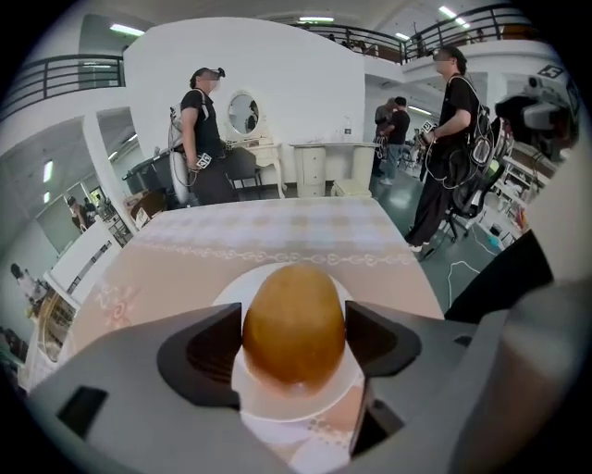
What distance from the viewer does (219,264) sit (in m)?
0.179

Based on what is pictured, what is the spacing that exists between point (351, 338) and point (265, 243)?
164 mm

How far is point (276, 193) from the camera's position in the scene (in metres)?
2.111

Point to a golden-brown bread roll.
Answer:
(293, 310)

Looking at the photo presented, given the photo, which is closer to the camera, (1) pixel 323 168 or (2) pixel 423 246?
(2) pixel 423 246

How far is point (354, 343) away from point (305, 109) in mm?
2271

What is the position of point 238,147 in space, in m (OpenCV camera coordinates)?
(-0.678, -1.025, 1.386)

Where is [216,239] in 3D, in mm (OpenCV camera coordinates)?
(-139, 6, 223)

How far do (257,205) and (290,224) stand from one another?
11.3 cm

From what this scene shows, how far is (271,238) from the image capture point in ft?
0.691

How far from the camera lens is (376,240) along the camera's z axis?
18.3 cm

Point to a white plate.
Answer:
[288, 402]

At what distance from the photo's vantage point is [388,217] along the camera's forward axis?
0.731 feet

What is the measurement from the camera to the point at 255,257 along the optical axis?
0.600ft

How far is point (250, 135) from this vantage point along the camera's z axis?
1.684 metres

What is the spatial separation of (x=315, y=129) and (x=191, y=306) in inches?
88.06

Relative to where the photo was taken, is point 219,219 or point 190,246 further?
point 219,219

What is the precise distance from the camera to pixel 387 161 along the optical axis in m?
2.002

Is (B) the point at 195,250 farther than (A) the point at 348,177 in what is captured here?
No
